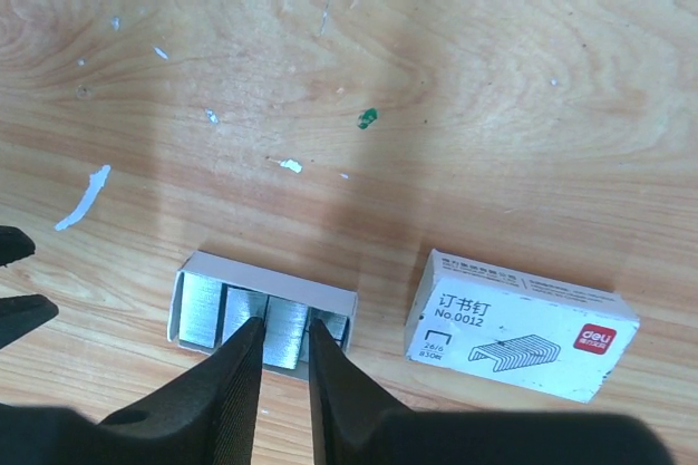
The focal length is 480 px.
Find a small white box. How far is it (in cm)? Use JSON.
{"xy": [522, 329], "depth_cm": 13.0}
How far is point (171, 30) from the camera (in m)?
0.13
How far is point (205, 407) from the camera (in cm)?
7.9
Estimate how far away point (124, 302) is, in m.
0.17
